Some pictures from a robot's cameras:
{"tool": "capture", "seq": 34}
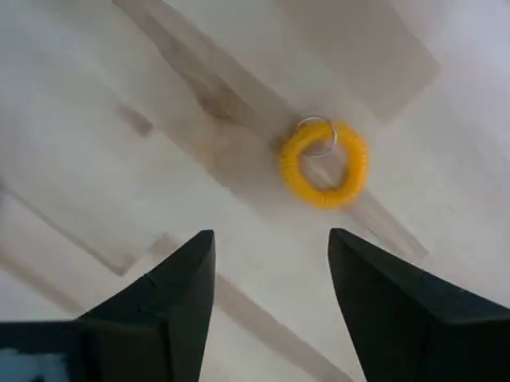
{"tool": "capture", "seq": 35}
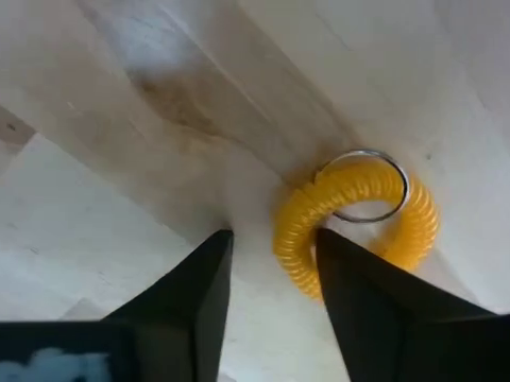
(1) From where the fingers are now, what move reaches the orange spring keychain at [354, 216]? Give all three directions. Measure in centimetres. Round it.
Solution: 2 to the right, 1 up, 0 forward
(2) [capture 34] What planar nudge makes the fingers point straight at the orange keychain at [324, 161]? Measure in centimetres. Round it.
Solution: 3 to the right, 0 up
